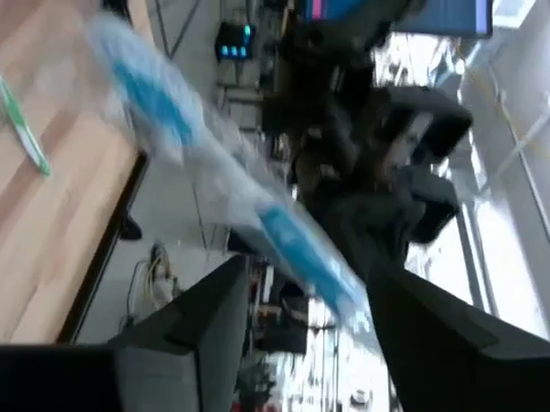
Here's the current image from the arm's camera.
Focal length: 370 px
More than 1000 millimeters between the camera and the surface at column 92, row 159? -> No.
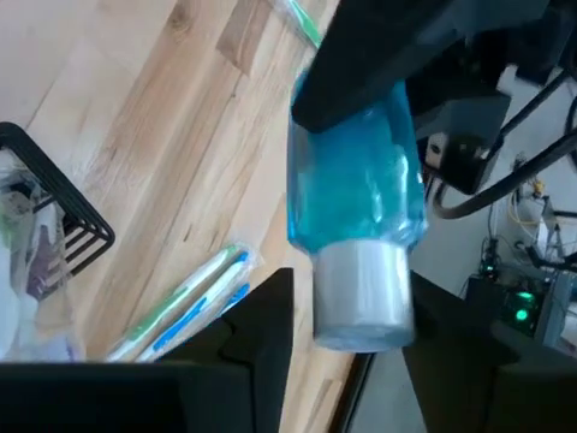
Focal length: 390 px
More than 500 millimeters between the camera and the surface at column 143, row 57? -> No.
